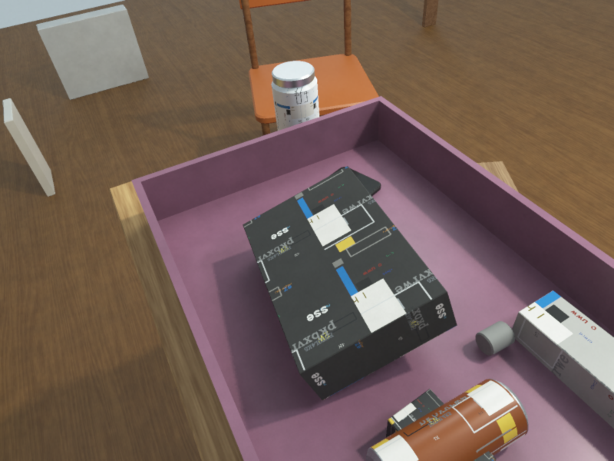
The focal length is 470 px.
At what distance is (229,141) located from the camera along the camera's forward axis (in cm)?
235.0

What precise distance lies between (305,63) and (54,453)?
1.235 m

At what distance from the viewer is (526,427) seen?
0.391m

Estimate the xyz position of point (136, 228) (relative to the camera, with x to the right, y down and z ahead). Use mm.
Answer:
(-244, -3, 671)

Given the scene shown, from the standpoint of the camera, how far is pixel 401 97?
8.341ft

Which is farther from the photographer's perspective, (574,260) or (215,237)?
(215,237)

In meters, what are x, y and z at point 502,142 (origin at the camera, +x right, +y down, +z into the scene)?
(0.905, -0.407, 2.165)

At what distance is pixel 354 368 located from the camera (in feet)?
1.416

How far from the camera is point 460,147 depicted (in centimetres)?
216.4

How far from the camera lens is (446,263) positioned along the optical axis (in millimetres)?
575

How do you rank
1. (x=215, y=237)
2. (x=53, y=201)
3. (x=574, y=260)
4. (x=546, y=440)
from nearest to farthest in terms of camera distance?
(x=546, y=440)
(x=574, y=260)
(x=215, y=237)
(x=53, y=201)

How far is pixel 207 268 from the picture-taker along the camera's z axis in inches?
23.62

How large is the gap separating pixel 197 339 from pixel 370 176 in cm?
38.7

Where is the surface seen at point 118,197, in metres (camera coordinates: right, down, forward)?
(-0.294, -0.052, 0.729)

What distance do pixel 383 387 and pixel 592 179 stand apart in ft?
6.132

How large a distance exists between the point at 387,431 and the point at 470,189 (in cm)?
33.5

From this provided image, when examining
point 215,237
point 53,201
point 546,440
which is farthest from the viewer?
point 53,201

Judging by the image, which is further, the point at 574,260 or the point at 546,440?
the point at 574,260

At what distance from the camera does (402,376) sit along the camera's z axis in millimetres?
472

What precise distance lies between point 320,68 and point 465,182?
4.412 ft

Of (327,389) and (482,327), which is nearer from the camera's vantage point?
(327,389)

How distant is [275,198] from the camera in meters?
0.692

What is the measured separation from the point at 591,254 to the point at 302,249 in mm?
296
